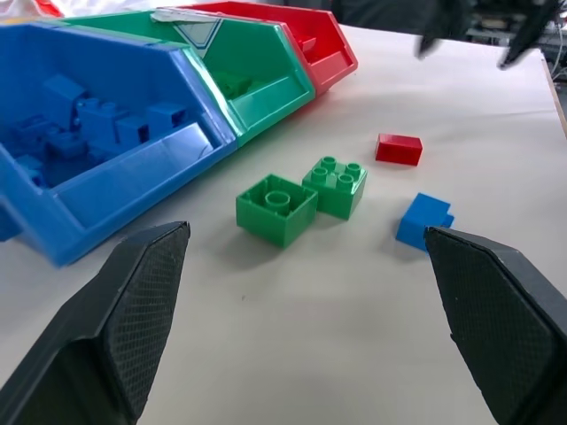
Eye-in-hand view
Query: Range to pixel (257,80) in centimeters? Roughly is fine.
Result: 32
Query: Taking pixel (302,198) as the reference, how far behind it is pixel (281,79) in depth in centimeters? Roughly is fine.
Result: 9
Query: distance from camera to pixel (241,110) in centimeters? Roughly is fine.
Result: 23
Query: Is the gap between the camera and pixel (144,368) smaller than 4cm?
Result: No
